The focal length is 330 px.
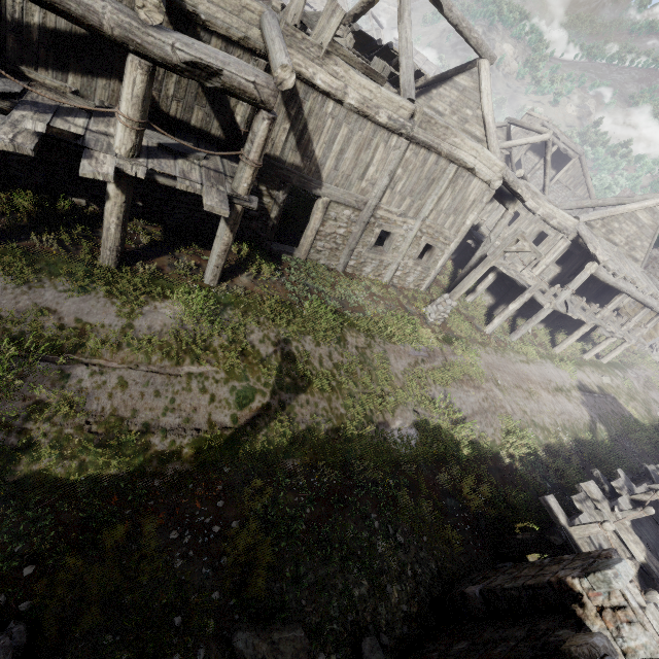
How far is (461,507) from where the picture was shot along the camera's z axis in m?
8.48

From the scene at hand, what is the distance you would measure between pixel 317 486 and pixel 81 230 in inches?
327

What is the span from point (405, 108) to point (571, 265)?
14575 millimetres

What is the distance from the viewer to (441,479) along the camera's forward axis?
8.52 metres

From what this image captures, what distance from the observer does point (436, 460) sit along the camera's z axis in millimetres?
9086

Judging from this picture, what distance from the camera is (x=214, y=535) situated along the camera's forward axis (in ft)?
17.9

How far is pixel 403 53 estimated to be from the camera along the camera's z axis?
33.8ft

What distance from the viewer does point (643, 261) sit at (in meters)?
20.2

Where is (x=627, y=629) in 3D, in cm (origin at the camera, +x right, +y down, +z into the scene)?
(373, 375, 412)

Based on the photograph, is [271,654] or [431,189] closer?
[271,654]

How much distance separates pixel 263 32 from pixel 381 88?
3576 mm

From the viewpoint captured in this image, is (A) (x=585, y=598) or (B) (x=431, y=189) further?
(B) (x=431, y=189)

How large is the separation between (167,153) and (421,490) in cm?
986

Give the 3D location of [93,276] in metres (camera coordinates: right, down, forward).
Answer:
(-5.29, -1.19, 7.38)

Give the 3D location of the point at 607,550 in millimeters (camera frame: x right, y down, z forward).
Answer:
(4398, 3501, 5223)

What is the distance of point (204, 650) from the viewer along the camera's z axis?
4.55 metres

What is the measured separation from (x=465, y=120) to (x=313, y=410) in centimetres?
1367

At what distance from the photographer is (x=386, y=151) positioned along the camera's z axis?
1044 cm

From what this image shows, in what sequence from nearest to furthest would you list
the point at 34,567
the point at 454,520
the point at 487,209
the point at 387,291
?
1. the point at 34,567
2. the point at 454,520
3. the point at 387,291
4. the point at 487,209

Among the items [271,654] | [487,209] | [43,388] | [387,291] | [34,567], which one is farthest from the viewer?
[487,209]

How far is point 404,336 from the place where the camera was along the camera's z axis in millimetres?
11844

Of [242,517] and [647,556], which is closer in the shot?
[242,517]

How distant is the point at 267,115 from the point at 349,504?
8221mm
